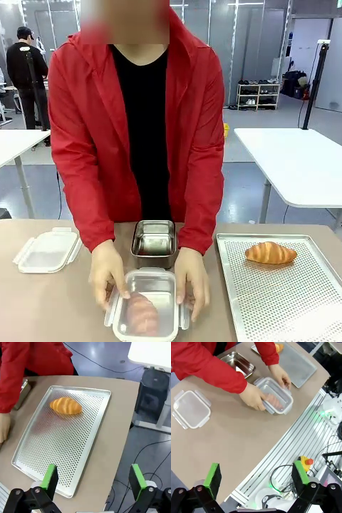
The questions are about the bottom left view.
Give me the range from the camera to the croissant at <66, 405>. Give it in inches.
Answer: About 18.1 inches from the camera.
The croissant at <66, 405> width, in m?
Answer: Approximately 0.070 metres.
